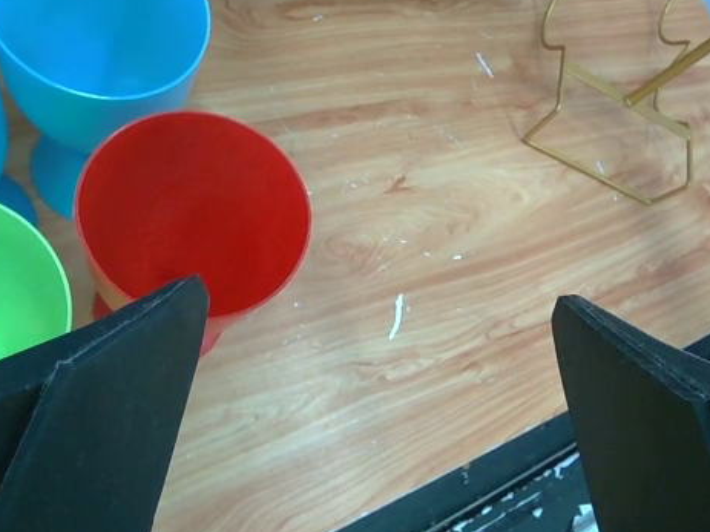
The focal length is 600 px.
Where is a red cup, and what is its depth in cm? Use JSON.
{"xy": [189, 192], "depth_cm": 26.9}
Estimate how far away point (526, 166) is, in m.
0.517
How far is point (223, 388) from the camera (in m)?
0.359
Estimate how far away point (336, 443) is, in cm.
37.7
